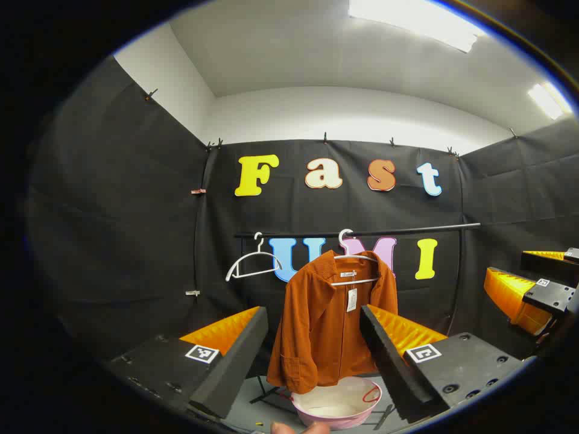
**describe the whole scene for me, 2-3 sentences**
A fisheye view past two gripper fingers with yellow-orange pads shows a rust-orange garment on a white hanger, hung from a dark horizontal rail next to an empty white hanger. A pink and white basin sits on the floor below. Black cloth covers the walls, with colorful letters on the back one, and bright ceiling lights are overhead.

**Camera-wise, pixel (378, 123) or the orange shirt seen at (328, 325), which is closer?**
orange shirt seen at (328, 325)

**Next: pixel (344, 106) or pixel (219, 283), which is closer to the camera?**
pixel (219, 283)

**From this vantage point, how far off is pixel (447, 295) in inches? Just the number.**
33.6

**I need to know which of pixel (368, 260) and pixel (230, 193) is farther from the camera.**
pixel (230, 193)

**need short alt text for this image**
Gripper facing a rust-orange garment hung on a rail in front of a black backdrop with colorful letters.

